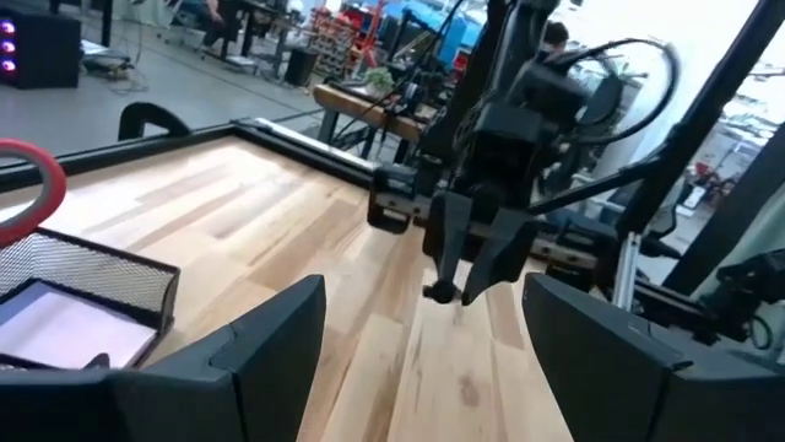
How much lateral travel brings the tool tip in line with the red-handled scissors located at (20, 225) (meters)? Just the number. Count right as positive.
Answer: -0.178
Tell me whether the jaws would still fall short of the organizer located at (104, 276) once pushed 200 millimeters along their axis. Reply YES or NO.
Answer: NO.
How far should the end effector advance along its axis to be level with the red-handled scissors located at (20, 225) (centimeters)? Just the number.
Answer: 6.8
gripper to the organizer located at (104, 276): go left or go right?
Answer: left
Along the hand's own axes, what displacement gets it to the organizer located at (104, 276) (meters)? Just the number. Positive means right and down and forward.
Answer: [-0.222, 0.078, 0.159]
